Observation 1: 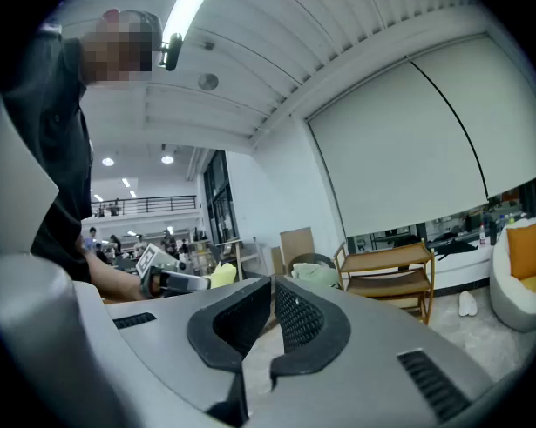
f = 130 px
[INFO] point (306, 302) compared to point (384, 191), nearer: Point (306, 302).
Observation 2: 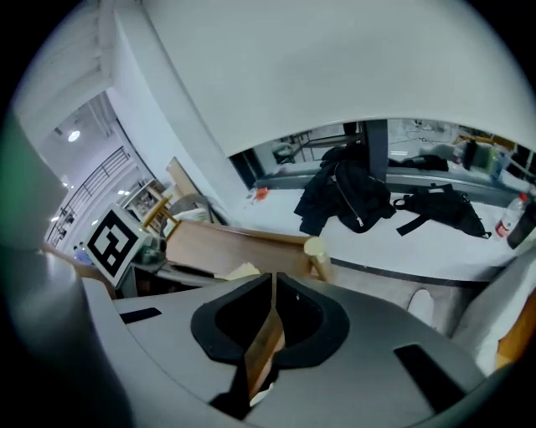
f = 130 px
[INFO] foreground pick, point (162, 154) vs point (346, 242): Point (346, 242).
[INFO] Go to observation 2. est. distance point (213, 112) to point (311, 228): 0.84 m.
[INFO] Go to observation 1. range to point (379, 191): 1.17 m.
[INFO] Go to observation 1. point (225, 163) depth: 3.69 m.
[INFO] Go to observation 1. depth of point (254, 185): 2.54 m.
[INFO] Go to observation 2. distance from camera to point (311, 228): 0.56 m.
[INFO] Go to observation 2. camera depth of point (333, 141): 1.14 m.
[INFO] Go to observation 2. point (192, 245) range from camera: 0.35 m.
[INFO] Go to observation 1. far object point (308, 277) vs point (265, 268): Point (265, 268).
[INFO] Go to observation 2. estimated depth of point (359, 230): 0.45 m.
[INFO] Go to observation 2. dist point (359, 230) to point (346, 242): 0.07 m.
